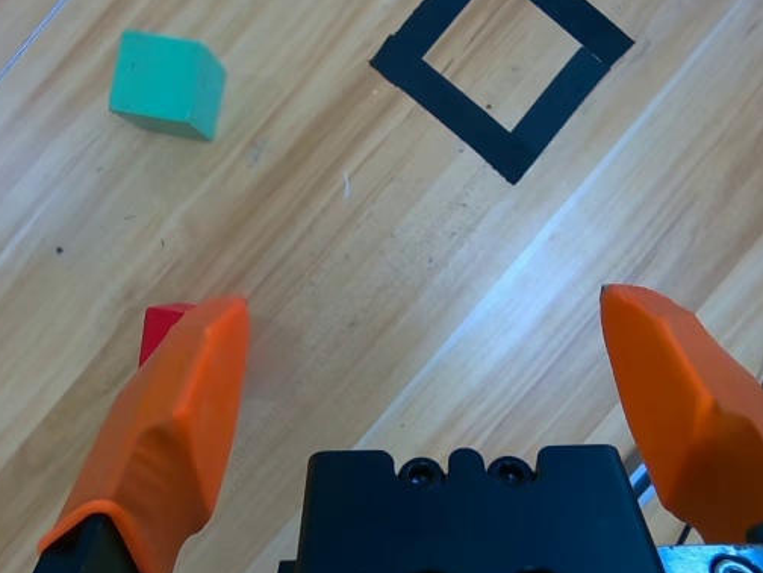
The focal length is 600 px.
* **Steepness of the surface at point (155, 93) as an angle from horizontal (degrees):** 1
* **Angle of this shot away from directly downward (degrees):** 2
